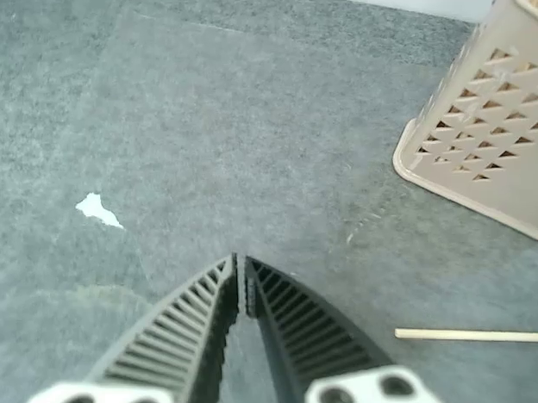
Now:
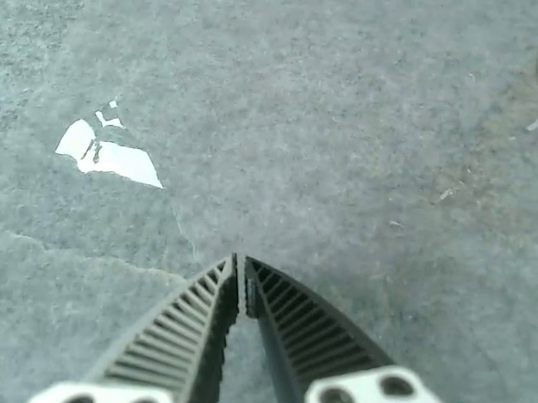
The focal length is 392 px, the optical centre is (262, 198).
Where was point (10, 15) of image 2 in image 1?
[10, 119]
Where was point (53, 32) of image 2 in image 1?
[45, 133]
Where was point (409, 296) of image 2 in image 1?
hidden
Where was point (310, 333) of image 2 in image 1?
on the gripper
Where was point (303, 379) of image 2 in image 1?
on the gripper
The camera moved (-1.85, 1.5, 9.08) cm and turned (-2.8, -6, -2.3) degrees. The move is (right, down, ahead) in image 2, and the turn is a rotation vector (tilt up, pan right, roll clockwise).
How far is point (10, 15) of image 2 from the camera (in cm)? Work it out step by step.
Match in image 1: (10, 119)
Lens distortion: small
With the camera's turn undone = (10, 119) rotated by (2.8, 6, 2.3) degrees = (66, 95)
Parallax in y = 95 − 15 = 80 px
Pixels from centre = 95 − 198 = -103 px
Depth = (focal length × move down − pixels from centre × move ahead) ÷ parallax = (392 × 1.5 − (-103) × 9.08) ÷ 80 = (588 − (-935.24)) ÷ 80 = 1523.24 ÷ 80 = 19.0 cm
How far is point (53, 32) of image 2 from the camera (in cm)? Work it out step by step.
Match in image 1: (45, 133)
Lens distortion: small
With the camera's turn undone = (45, 133) rotated by (2.8, 6, 2.3) degrees = (97, 109)
Parallax in y = 109 − 32 = 77 px
Pixels from centre = 109 − 198 = -89 px
Depth = (focal length × move down − pixels from centre × move ahead) ÷ parallax = (392 × 1.5 − (-89) × 9.08) ÷ 77 = (588 − (-808.12)) ÷ 77 = 1396.12 ÷ 77 = 18.1 cm
